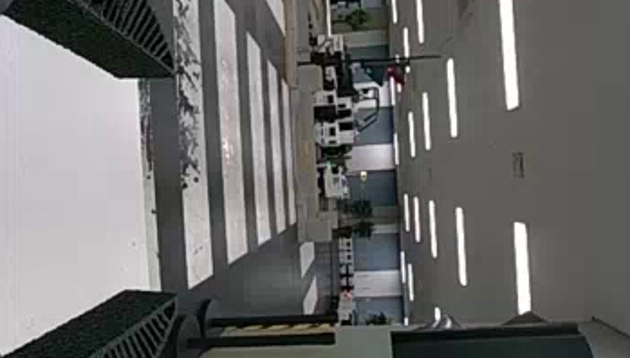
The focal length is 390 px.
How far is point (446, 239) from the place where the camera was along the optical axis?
7301mm

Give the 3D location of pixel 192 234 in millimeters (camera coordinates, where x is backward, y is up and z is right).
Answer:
(-2506, -351, -781)

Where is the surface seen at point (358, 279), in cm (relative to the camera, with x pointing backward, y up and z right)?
(-1212.8, -311.4, 134.8)

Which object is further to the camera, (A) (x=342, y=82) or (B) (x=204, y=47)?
(A) (x=342, y=82)

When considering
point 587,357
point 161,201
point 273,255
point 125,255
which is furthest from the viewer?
point 273,255

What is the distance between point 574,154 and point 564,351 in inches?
78.33

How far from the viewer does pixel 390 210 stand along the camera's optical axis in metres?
11.913

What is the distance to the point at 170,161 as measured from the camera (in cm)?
229.1

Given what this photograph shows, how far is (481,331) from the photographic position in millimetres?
1479

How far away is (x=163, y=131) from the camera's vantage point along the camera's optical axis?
2.215 metres

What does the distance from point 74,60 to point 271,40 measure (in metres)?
5.175

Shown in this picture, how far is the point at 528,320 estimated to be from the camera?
64.34 inches

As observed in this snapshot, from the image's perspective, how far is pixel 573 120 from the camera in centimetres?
288.3

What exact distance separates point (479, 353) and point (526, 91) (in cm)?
299.7

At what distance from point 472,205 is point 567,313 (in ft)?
8.722

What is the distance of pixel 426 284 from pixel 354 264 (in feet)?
10.231

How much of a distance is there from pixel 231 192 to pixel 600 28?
9.571ft

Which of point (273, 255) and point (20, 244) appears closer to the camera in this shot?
point (20, 244)

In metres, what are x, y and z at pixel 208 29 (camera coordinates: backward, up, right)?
(-3.022, 1.143, -0.815)

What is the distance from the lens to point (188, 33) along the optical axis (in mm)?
2633

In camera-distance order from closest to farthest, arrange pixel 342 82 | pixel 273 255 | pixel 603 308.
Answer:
pixel 603 308, pixel 273 255, pixel 342 82

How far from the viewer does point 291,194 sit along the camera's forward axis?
6.229m

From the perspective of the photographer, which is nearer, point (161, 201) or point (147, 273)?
point (147, 273)
